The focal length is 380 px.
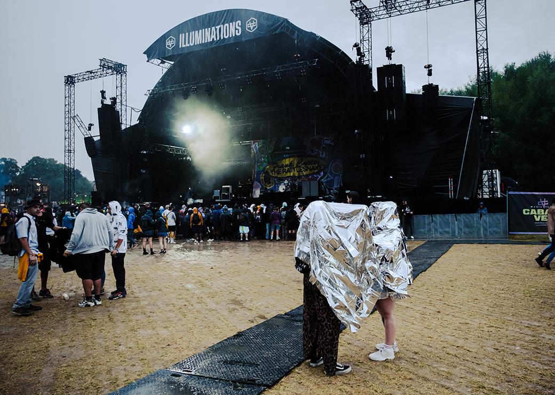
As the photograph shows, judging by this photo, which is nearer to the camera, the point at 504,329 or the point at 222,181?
the point at 504,329

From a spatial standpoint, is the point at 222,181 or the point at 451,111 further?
the point at 222,181

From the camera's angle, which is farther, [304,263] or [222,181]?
[222,181]

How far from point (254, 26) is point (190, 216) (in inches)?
440

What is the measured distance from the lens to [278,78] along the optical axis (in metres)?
21.9

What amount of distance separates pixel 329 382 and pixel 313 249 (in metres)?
1.10

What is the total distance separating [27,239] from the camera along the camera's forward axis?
538 cm

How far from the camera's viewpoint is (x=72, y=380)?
331cm

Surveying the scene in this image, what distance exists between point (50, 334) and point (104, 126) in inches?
822

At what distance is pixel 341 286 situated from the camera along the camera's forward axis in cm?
330

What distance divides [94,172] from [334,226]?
27.8 m

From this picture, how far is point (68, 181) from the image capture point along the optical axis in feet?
91.4

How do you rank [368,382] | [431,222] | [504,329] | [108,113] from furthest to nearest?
[108,113], [431,222], [504,329], [368,382]

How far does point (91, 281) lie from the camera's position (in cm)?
588

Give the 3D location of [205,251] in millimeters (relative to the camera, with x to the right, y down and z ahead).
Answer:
(-2480, 1853, 13070)

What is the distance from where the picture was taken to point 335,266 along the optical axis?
10.9 ft

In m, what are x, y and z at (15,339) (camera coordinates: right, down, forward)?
(-3.08, 1.67, 4.44)

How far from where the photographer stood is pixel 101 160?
2752cm

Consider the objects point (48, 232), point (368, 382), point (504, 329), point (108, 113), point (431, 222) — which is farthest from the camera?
point (108, 113)

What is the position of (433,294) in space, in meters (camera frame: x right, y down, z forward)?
(2.54, 1.58, 6.16)

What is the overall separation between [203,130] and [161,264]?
730 inches

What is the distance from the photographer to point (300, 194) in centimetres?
2177

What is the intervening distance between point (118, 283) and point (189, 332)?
247 centimetres
